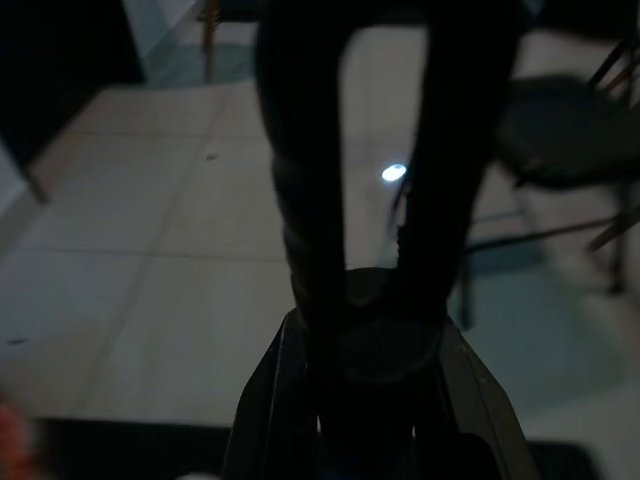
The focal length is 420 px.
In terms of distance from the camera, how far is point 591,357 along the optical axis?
2.754 ft

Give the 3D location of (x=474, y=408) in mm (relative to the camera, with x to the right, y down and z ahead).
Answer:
(25, 27, 68)

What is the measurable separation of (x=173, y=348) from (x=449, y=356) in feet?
2.848

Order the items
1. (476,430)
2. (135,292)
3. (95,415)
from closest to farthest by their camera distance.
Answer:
(476,430) → (95,415) → (135,292)

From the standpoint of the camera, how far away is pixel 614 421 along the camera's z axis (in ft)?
2.526

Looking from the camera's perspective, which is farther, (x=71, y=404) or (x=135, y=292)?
(x=135, y=292)

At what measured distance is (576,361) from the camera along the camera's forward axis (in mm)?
836

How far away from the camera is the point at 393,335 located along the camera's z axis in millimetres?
69

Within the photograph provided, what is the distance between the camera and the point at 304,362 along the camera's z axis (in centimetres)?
7.4

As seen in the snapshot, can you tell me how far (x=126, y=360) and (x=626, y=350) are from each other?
0.994m

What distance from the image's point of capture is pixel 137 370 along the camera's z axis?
0.828 m

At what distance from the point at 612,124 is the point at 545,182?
22.0 cm

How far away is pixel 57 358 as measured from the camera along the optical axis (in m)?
0.842

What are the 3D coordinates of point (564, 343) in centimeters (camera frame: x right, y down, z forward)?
(49.5, 21.1, 85.9)

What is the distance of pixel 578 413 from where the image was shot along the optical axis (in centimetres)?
78.0

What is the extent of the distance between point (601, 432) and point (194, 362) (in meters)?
0.762

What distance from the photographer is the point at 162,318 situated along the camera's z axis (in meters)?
0.903

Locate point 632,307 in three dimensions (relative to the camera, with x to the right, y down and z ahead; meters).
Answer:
(0.677, 0.146, 0.919)

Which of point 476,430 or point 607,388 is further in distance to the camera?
point 607,388

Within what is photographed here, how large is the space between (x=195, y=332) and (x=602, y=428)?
31.03 inches

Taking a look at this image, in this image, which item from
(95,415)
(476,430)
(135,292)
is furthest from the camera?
(135,292)

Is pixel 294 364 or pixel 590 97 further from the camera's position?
pixel 590 97

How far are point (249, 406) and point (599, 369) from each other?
0.964m
